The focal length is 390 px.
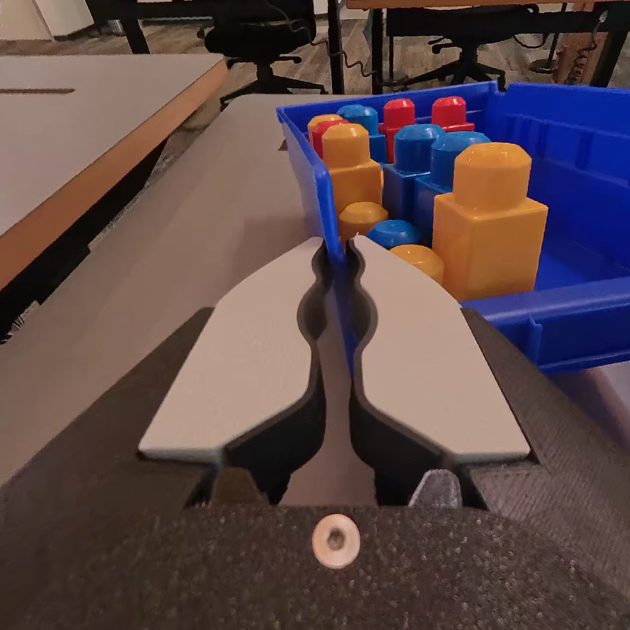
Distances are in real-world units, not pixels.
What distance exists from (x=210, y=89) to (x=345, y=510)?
2.083 feet

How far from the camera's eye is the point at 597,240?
247mm

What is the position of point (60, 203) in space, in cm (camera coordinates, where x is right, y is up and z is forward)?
(-21.3, 9.8, 34.3)

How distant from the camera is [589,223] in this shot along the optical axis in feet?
0.824

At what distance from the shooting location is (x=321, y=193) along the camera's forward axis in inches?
4.82

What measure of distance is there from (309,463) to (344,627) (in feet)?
0.629

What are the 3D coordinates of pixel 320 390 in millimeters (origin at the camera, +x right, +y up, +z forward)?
(2, -15, 82)

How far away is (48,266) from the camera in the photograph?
1.218 feet

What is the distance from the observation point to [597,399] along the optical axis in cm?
23.4

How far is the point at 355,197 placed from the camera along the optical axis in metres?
0.220

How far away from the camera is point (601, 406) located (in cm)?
23.2

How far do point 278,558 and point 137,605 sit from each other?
1.6 centimetres

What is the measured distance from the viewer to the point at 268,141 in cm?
50.5

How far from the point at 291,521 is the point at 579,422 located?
0.169 feet

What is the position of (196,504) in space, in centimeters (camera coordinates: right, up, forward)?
(-1.7, -2.7, 6.3)

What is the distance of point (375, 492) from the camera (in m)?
0.219
